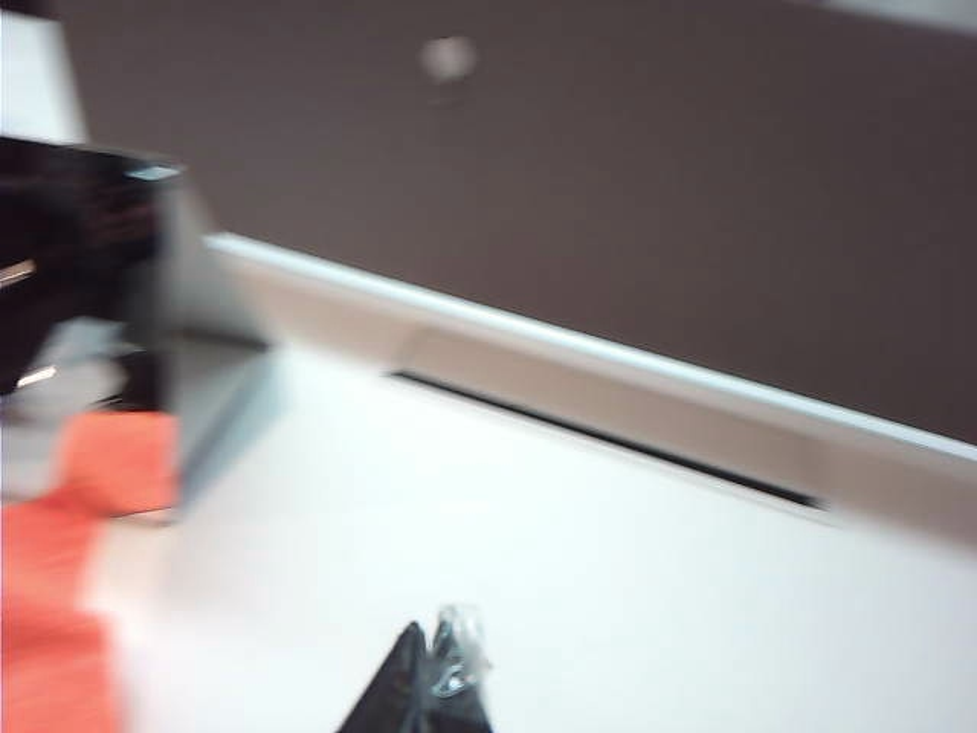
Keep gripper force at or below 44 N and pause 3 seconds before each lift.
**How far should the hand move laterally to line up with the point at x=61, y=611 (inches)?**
8.4 to the left

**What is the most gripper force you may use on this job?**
44 N

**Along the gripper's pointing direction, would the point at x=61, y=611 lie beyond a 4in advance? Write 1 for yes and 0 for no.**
1

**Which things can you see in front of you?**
A white surface with a pale raised edge and a dark slit, a dark brown panel, a shiny black object, something orange-red, and gripper tips.

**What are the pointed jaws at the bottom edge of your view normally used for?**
Gripping and picking things up

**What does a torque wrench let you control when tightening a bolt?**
How much torque is applied

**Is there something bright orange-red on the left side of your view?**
Yes, there is.

